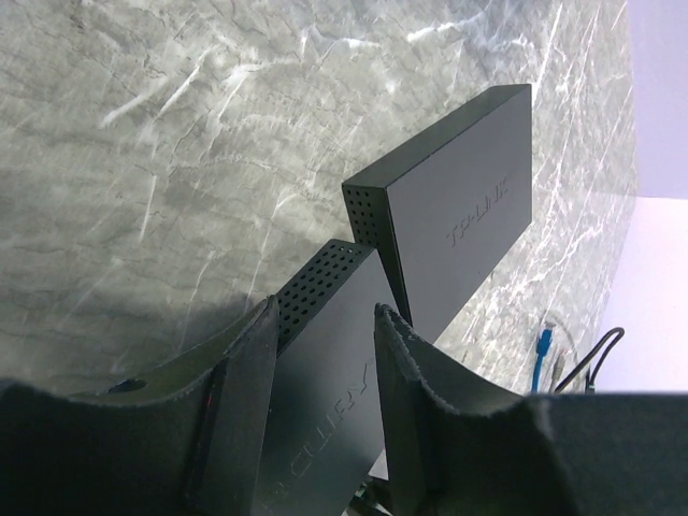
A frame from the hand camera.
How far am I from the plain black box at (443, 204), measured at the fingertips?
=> Approx. 9.2 centimeters.
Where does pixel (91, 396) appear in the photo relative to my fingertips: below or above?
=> Below.
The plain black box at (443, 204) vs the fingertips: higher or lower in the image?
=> Higher.
